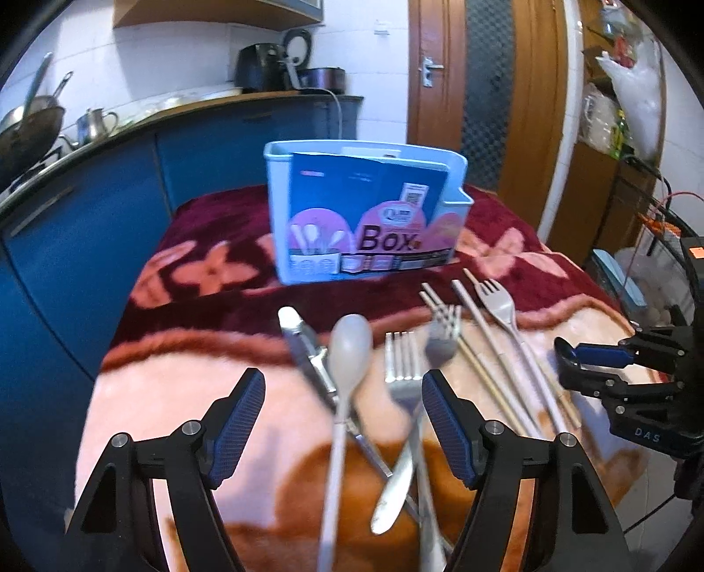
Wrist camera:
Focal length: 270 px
What's the as-the-crow-flies distance from the utensil box at (368,216) to point (374,192)? Measure in inches. Number only.
0.9

which is nearer, point (322,295) or point (263,448)
point (263,448)

From this vantage point, how far off is the utensil box at (368,216)? Measure in inches. Number only.
8.2

Can you tell me whether point (381,316) or point (288,508) is closer to the camera?
point (288,508)

